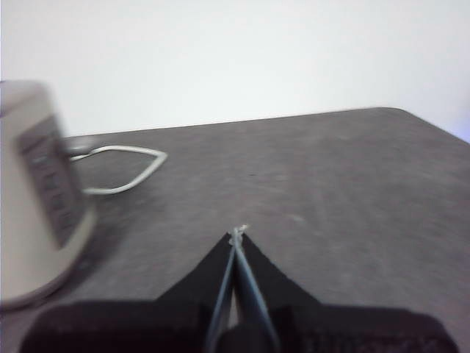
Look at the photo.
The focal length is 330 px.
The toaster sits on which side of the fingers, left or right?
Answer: left
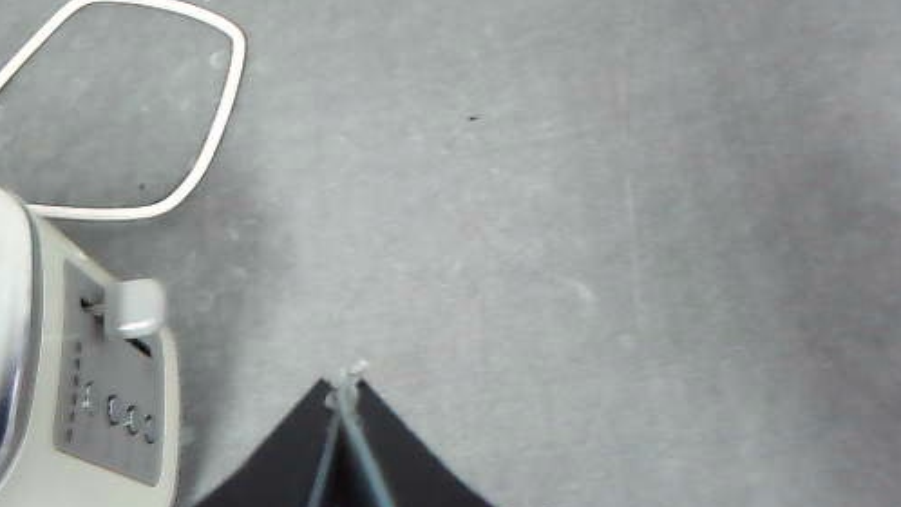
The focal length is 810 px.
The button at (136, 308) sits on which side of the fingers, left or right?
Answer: left
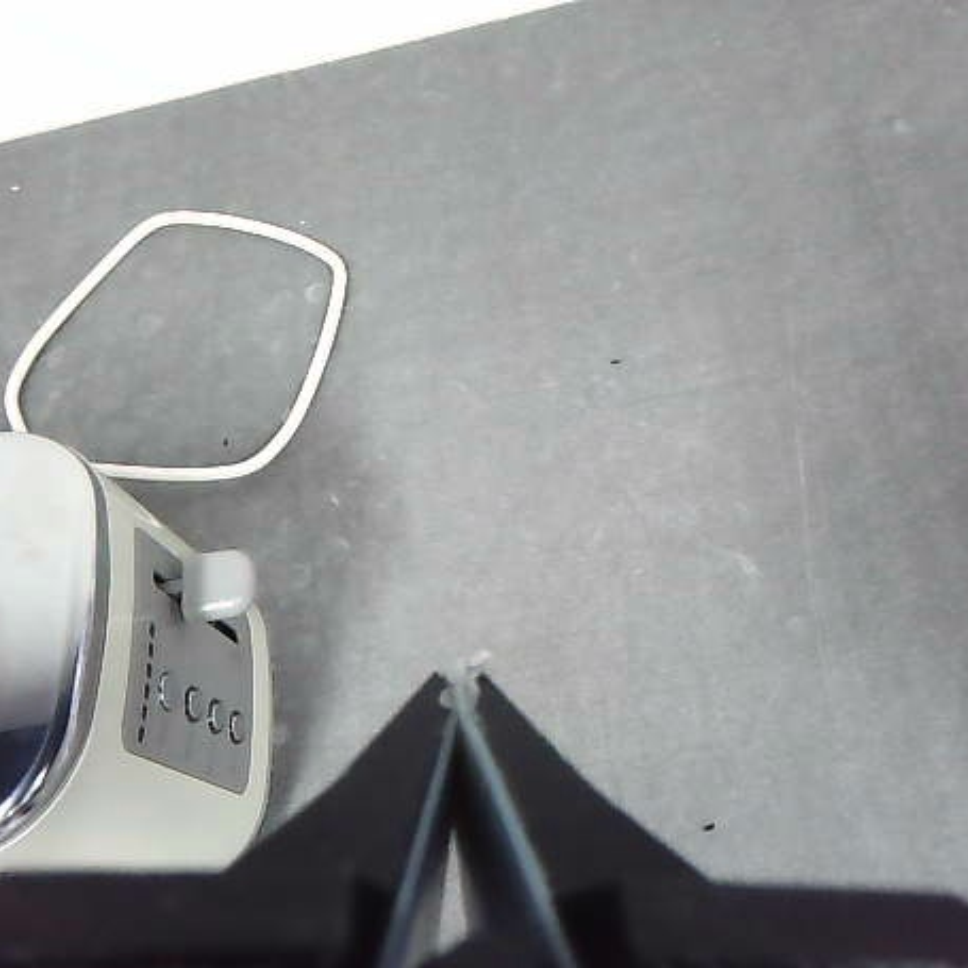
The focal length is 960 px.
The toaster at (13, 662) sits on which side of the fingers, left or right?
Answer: left
